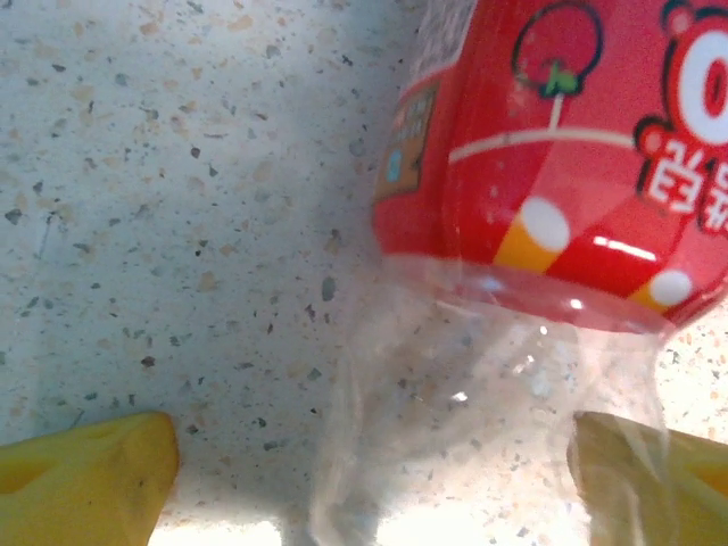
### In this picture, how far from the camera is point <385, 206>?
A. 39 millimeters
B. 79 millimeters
B.

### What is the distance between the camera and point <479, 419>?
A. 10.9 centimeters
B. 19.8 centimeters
A.

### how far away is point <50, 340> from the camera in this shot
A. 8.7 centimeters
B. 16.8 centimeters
A.

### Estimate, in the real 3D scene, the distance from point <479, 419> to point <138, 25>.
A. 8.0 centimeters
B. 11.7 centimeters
B.

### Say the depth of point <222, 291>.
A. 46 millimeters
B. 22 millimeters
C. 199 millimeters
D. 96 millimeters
D.

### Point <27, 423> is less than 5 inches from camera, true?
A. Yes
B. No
A.

